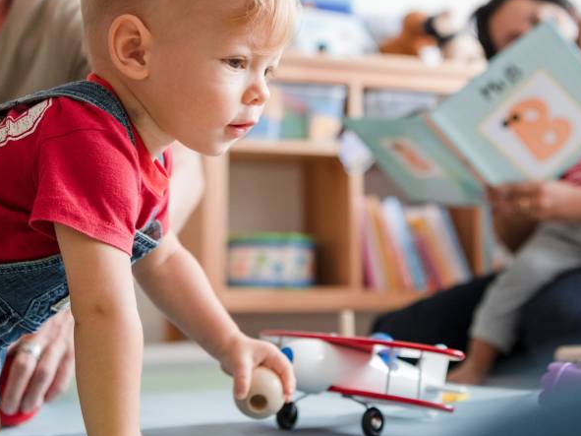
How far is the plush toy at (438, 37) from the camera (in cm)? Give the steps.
Opposite edges: (378, 44), (482, 52)
True size ≈ 26.8 cm
Apparent size = sqrt((482 - 378)^2 + (52 - 44)^2) = 104 px
Focal length ≈ 950 px
Depth = focal length * true size / apparent size = 950 * 26.8 / 104 = 244.8 cm
